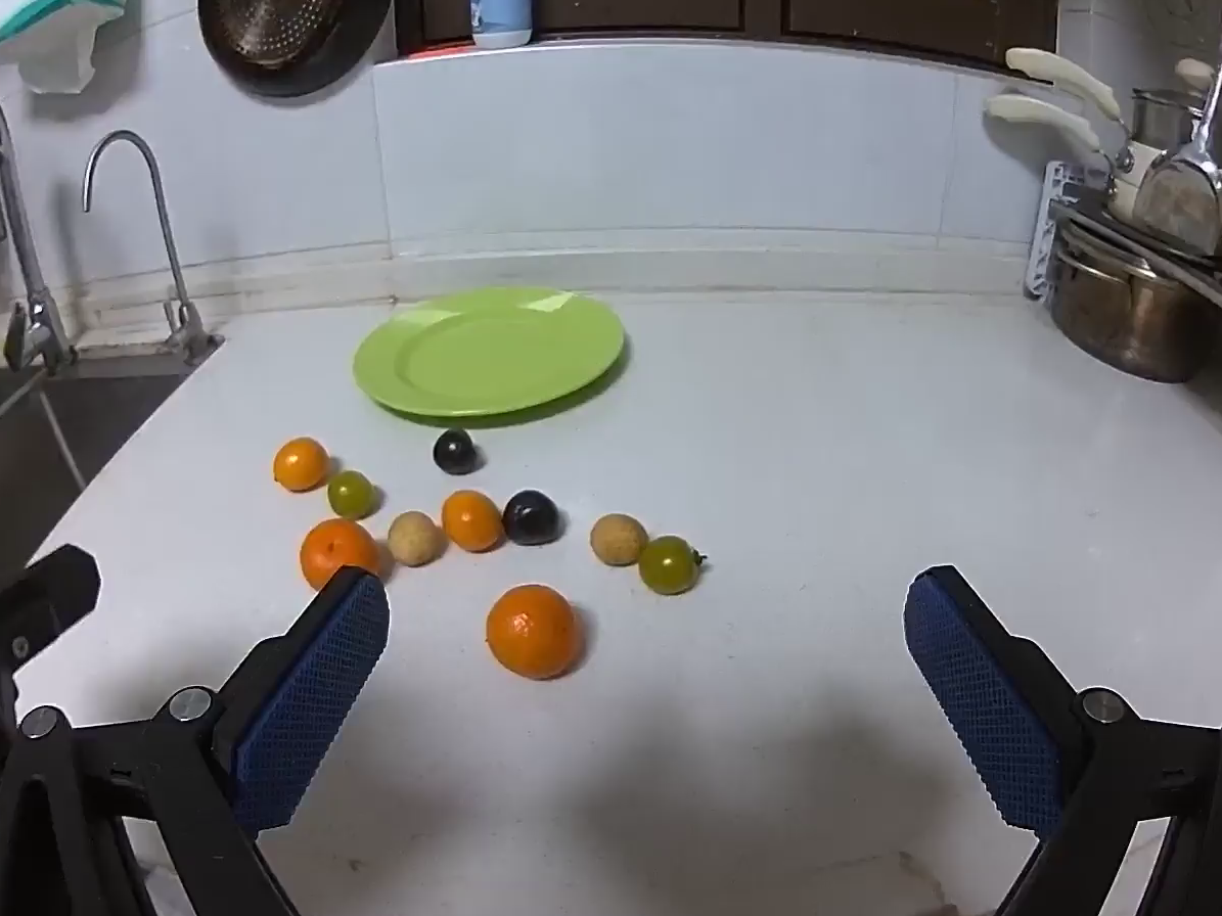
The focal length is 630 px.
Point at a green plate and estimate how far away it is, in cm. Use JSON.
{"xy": [492, 350], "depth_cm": 51.0}
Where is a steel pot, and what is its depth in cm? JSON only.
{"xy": [1139, 322], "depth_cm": 45.8}
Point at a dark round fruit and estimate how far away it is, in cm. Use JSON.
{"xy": [532, 520], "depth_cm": 31.4}
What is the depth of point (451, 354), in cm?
50.5
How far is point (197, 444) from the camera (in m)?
0.395
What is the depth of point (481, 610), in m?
0.283
